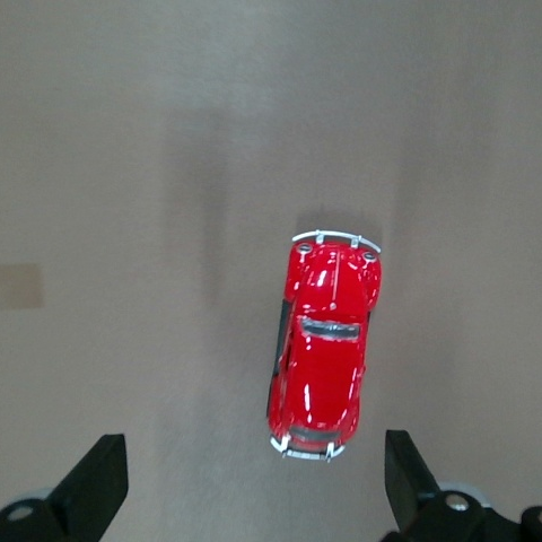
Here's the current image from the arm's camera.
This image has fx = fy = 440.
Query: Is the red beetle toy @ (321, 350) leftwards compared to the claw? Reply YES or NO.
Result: NO
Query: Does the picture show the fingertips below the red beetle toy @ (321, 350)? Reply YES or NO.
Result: YES
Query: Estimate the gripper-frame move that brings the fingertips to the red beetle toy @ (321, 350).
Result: right 0.026 m, up 0.026 m and forward 0.034 m
